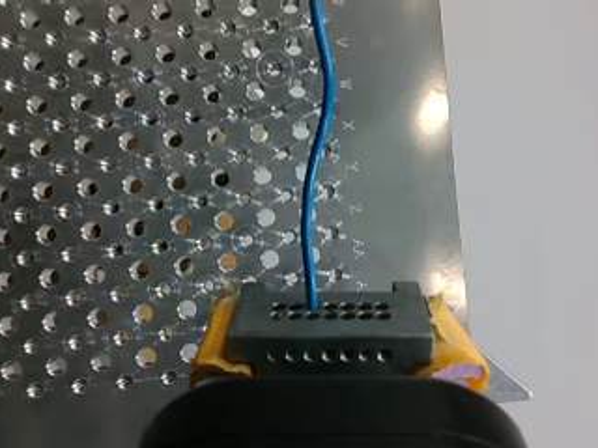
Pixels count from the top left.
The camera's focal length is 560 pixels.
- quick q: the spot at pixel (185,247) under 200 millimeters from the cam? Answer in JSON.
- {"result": false}
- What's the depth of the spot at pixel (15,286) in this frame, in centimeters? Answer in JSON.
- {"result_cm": 26.1}
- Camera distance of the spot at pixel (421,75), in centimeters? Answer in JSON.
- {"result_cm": 27.3}
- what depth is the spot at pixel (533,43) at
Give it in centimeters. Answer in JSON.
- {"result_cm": 28.1}
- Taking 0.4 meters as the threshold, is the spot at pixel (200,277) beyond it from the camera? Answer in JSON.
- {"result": false}
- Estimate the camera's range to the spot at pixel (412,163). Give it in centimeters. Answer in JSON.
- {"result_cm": 27.0}
